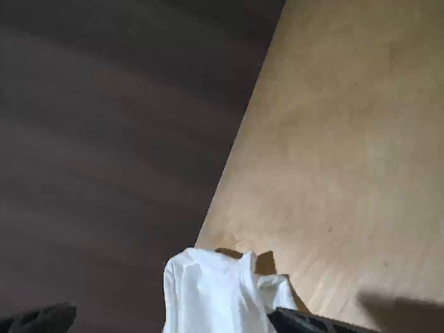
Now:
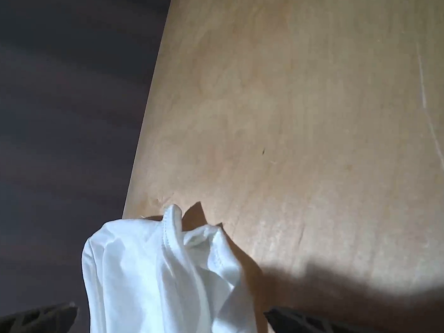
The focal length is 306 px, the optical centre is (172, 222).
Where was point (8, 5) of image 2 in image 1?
[109, 22]
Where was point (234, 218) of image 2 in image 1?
[299, 274]
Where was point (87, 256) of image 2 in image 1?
[168, 272]
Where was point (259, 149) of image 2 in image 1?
[327, 227]
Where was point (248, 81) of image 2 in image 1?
[326, 167]
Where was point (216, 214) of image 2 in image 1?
[285, 266]
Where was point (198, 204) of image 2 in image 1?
[270, 253]
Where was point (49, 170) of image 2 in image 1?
[128, 177]
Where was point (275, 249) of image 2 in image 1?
[326, 306]
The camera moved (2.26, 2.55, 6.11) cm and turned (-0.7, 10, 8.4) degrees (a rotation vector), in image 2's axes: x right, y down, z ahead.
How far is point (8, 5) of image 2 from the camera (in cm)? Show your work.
Same point in image 1: (109, 22)
Lens distortion: too large to triangulate
Depth ≈ 65.6 cm
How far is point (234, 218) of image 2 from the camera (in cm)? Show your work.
Same point in image 1: (299, 274)
Lens distortion: small
With the camera's turn undone = (299, 274) rotated by (0.7, -10, -8.4) degrees = (246, 253)
Disparity in y = 253 − 218 = 35 px
Pixels from centre = 253 − 222 = 31 px
Depth = (focal length × move down − pixels from centre × move ahead) / disparity = (306 × 2.55 − 31 × 6.11) / 35 = (780.3 − 189.41) / 35 = 590.89 / 35 = 16.9 cm
